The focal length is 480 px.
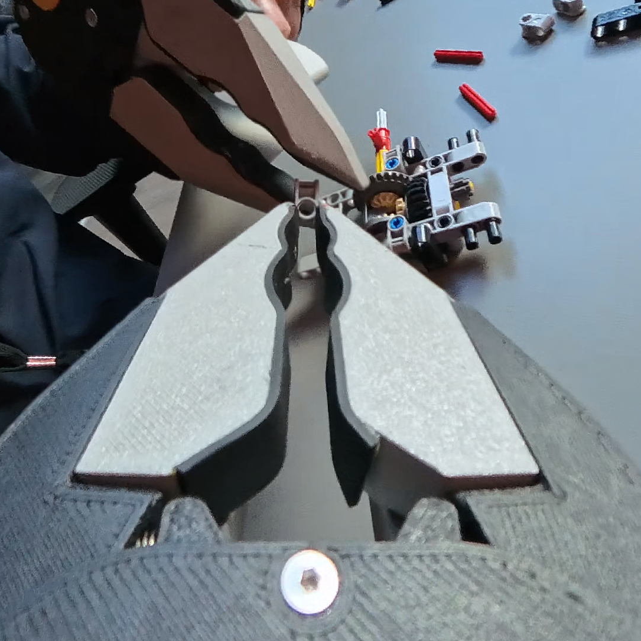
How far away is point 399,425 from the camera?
0.244 feet

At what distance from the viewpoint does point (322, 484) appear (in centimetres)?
17.9

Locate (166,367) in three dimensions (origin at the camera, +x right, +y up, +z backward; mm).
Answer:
(-26, -7, -81)

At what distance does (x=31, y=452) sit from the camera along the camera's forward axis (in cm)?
6.9

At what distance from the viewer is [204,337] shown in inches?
3.43

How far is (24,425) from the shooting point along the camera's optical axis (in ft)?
0.236

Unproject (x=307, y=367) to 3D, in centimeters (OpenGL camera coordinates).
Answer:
(-0.6, -1.8, -20.6)

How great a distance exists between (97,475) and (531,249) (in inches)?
6.20

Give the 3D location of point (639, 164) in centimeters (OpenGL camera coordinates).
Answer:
(11.2, 5.6, -16.4)

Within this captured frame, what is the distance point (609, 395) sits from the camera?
0.142 meters

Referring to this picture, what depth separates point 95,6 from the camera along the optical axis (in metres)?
0.153

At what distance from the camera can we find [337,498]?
0.569 ft

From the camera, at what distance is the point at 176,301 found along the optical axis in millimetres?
95
